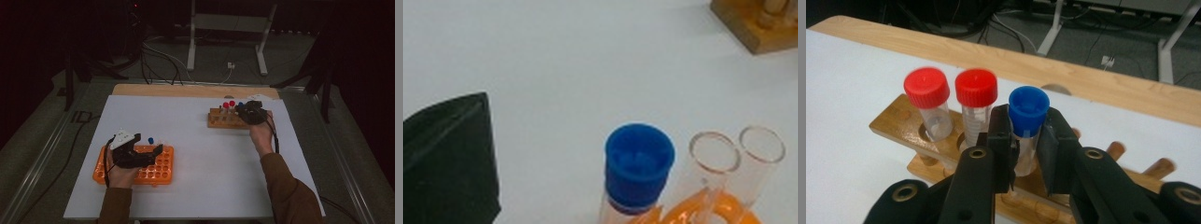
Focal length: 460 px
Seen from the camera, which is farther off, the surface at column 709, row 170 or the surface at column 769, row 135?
The surface at column 769, row 135
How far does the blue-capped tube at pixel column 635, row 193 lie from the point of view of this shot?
About 10.6 centimeters
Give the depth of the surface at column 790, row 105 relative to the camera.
About 30.4 centimeters
